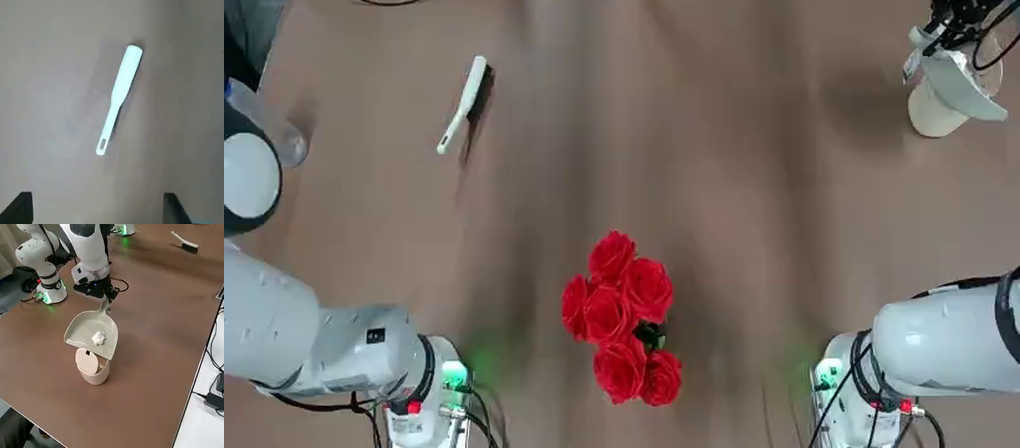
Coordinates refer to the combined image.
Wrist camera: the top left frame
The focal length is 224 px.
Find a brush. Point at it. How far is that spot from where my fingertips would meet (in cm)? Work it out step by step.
Where the fingertips would meet: pixel (99, 196), depth: about 15.6 cm
Brush: pixel (116, 97), depth: about 54.9 cm
Ahead = object depth - fingertip depth = 54.9 - 15.6 = 39.3 cm
Right of the fingertips: about 2.2 cm
Down from the fingertips: about -11.6 cm
Straight-line distance = sqrt(ahead^2 + right^2 + down^2) = sqrt(39.3^2 + 2.2^2 + (-11.6)^2) = 41.0 cm
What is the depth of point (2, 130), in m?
0.626
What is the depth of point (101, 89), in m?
0.596
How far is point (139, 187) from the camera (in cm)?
65.8
